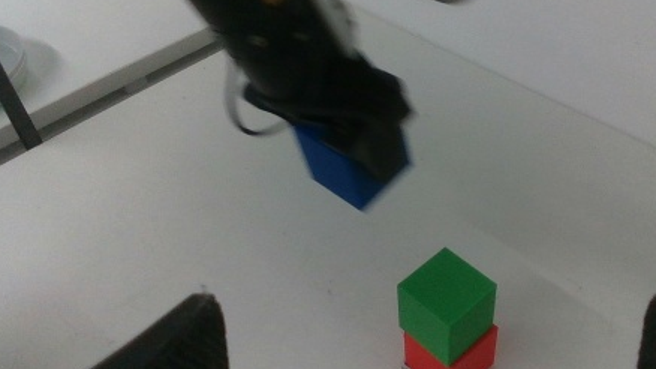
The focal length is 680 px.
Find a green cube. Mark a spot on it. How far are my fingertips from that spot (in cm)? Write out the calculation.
Where the fingertips would meet: pixel (428, 353), depth ≈ 11.9 cm
Green cube: pixel (448, 293), depth ≈ 45.7 cm
Ahead = object depth − fingertip depth = 45.7 − 11.9 = 33.8 cm
Right of the fingertips ≈ 3.4 cm
Down from the fingertips ≈ 5.1 cm
Distance = √(ahead² + right² + down²) = √(33.8² + 3.4² + 5.1²) = 34.4 cm
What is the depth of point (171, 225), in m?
0.646
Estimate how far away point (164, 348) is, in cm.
9.5
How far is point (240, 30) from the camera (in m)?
0.305
